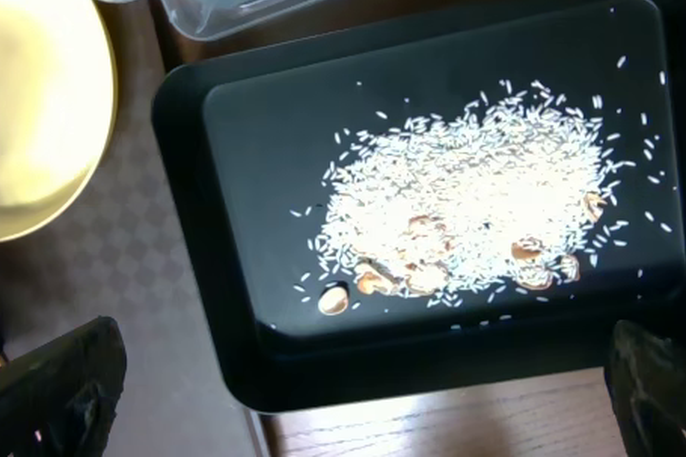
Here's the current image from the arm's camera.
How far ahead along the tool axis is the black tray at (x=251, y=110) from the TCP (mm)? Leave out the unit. 189
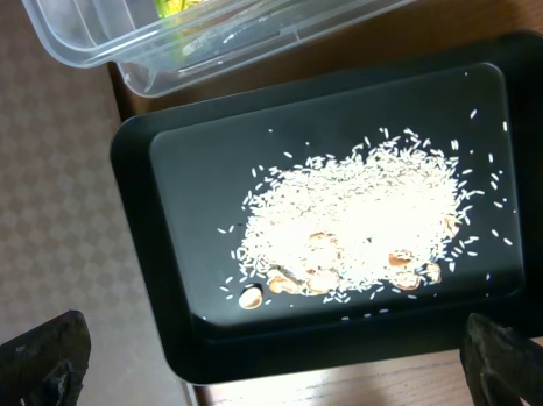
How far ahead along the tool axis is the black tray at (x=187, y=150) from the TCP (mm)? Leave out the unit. 190
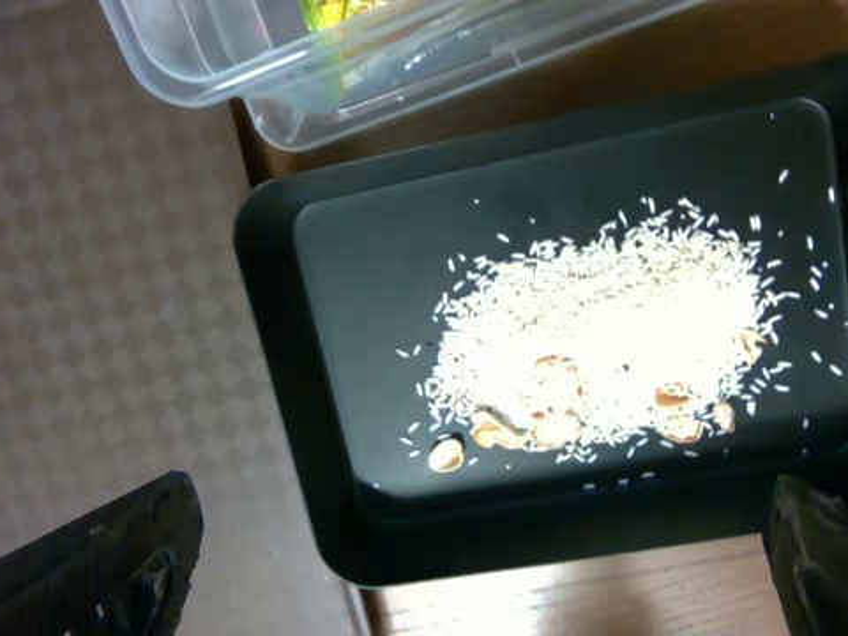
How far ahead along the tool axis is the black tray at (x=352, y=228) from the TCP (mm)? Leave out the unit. 190
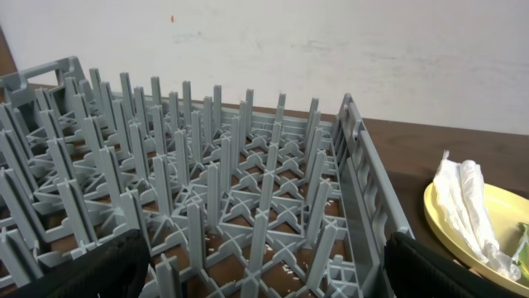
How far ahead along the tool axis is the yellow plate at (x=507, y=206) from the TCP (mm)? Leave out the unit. 232
